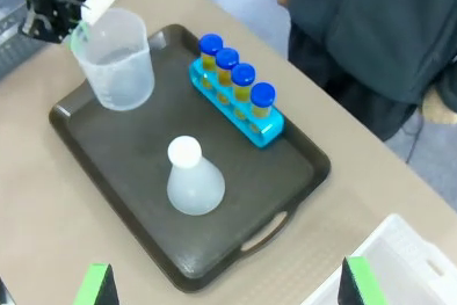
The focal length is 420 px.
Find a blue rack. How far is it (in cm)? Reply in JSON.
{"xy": [261, 130], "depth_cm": 60.0}
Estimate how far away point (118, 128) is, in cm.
67.3
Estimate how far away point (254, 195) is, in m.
0.612
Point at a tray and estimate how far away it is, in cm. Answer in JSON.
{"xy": [120, 147], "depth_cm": 65.7}
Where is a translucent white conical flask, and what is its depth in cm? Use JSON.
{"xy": [196, 180], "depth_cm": 53.3}
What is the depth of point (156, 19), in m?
0.774
